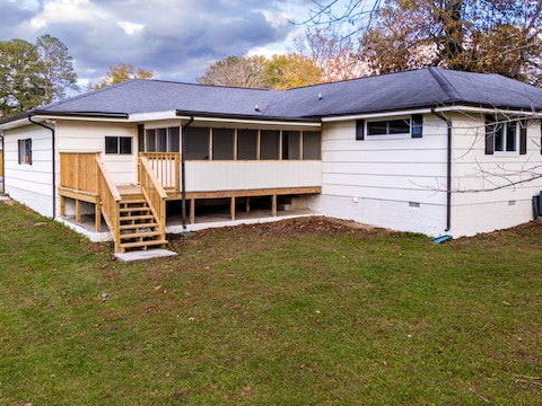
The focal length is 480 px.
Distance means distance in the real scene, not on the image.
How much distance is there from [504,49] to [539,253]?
20.3 ft

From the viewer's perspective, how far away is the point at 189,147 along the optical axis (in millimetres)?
12744

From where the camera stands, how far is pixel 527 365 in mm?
4243

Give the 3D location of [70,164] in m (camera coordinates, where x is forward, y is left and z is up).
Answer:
(11.08, 4.55, 0.89)

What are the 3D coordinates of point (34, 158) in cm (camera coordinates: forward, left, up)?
(1346, 651, 123)

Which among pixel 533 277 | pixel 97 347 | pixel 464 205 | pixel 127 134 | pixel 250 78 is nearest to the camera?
pixel 97 347

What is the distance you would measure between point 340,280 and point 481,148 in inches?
212

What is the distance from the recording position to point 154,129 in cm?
1204

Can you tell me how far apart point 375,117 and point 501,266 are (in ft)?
15.7

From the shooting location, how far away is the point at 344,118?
39.1ft

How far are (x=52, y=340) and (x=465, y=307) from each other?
4699 mm

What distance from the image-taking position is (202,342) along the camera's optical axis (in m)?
4.90

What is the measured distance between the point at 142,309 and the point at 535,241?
806cm

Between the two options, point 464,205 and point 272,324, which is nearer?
point 272,324

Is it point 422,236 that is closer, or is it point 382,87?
point 422,236

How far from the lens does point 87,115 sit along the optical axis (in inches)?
445

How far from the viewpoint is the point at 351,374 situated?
4137mm

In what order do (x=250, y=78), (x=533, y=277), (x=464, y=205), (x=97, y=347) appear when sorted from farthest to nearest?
(x=250, y=78), (x=464, y=205), (x=533, y=277), (x=97, y=347)

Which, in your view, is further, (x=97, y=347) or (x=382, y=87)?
(x=382, y=87)

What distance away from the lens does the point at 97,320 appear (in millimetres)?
5540

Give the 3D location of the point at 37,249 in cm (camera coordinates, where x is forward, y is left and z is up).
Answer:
(917, 437, -88)

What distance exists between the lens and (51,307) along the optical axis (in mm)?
6016

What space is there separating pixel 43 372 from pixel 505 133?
34.0 feet
